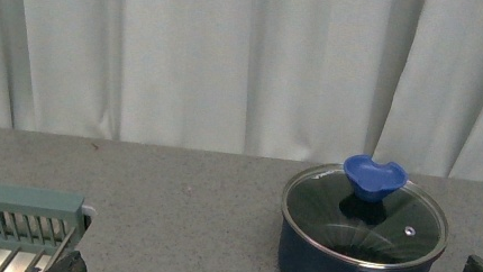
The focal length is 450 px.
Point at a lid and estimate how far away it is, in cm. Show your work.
Position in the image: (412, 236)
Edge pixels: (284, 202), (446, 236)
Size in pixels = sqrt((446 - 284)^2 + (236 - 202)^2) = 166 px
Actual size ≈ 16.1 cm
Distance from the camera = focal length * actual size / size in pixels = 450 * 16.1 / 166 = 43.6 cm
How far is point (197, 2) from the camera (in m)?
0.590
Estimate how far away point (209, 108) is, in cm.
67.6
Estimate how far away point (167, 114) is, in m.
0.696
